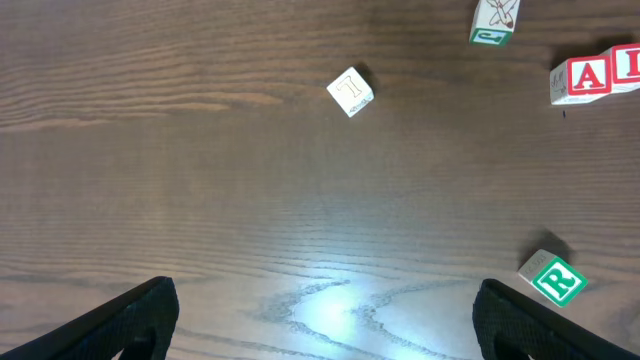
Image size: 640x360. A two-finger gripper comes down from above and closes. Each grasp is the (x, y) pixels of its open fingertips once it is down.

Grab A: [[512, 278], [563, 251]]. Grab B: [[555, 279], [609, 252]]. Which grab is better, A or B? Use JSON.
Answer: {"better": "A", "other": "finger_hits_object"}

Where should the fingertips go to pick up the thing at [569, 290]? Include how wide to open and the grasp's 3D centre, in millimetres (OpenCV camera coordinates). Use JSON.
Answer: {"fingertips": [[504, 260], [588, 286]], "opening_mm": 67, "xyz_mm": [189, 79, 274]}

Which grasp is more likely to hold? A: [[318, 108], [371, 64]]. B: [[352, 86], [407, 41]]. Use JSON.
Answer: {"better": "A", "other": "finger_hits_object"}

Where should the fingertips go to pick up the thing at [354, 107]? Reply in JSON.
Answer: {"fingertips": [[331, 113], [374, 78]]}

